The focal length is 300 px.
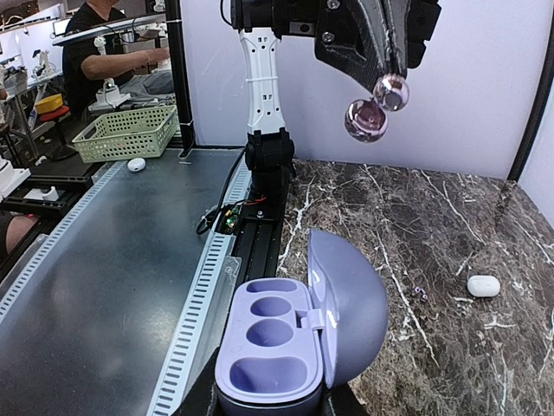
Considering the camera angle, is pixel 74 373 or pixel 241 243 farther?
pixel 241 243

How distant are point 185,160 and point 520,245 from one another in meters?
0.848

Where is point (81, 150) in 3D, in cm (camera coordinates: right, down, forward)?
(-55.9, -17.3, 75.3)

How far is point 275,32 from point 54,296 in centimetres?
52.0

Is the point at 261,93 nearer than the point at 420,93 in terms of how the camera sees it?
Yes

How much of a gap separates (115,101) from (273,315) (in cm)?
133.6

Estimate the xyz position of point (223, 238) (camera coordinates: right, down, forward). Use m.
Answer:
(-0.081, 0.054, 0.526)

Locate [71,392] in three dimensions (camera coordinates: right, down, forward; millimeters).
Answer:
(-267, 247, 285)

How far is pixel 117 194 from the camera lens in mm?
646

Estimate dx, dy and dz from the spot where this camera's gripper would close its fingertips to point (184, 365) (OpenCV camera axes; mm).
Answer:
(-110, 151, 244)

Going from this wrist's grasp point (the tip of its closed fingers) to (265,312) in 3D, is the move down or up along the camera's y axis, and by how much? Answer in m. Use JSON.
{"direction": "up", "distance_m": 0.017}

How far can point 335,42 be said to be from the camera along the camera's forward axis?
0.470 feet

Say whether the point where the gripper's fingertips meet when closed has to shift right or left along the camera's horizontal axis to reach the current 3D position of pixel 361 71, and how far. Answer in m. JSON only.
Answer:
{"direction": "right", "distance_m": 0.039}

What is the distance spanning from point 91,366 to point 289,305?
38.9 centimetres

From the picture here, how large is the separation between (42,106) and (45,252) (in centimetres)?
282.7

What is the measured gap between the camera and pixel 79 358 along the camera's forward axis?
0.328 metres

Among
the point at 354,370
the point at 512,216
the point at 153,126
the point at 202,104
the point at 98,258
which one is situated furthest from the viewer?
the point at 153,126

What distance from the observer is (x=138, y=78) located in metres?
1.388

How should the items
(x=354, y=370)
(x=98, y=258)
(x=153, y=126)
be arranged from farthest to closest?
1. (x=153, y=126)
2. (x=98, y=258)
3. (x=354, y=370)

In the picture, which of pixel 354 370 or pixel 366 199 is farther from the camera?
pixel 366 199

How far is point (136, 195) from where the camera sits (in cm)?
64.2

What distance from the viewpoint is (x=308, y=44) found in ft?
2.016

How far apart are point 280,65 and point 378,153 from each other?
350 millimetres

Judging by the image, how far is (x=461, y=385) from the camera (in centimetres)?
29.1

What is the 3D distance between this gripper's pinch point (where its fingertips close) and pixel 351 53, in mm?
143

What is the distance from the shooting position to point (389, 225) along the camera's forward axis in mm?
550

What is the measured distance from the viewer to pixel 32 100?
2488 mm
